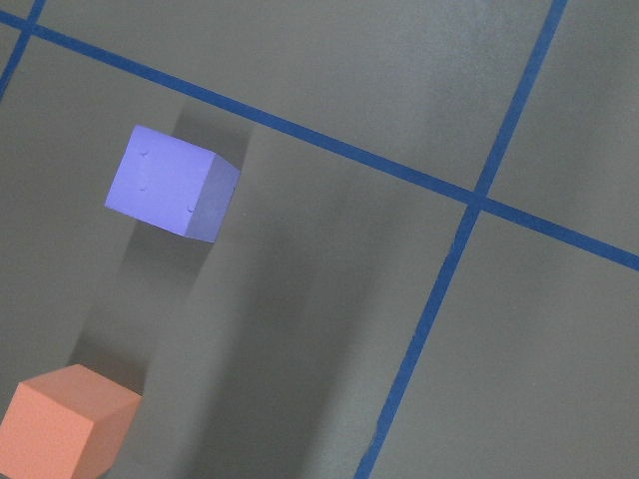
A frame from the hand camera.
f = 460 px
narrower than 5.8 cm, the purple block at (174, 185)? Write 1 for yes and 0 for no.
0
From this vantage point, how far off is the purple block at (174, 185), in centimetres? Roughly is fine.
about 31 cm
